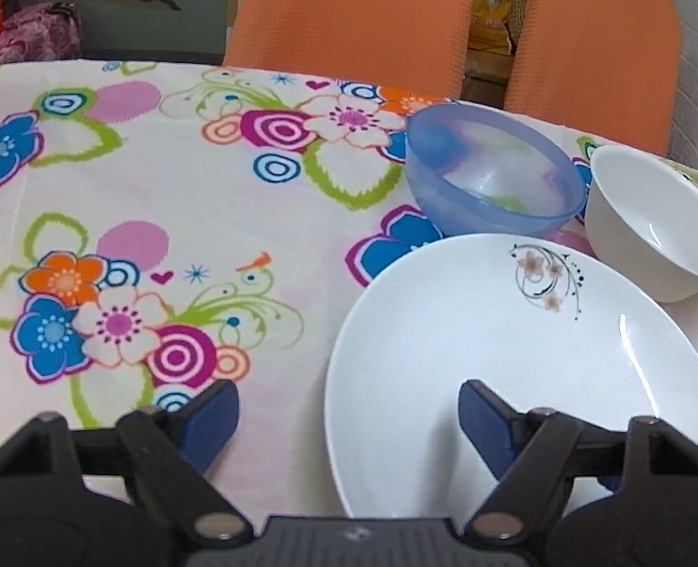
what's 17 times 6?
102

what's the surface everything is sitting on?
A table with a floral cloth

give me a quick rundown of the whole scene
A white plate with a small flower design sits on a table covered in a colorful floral cloth, with a translucent blue bowl and a white bowl behind it. Two orange chair backs are visible at the far side of the table. Dark gripper parts with blue pads show along the bottom of the frame.

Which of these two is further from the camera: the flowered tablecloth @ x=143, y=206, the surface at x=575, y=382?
The flowered tablecloth @ x=143, y=206

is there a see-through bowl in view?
Yes, there's a translucent blue bowl.

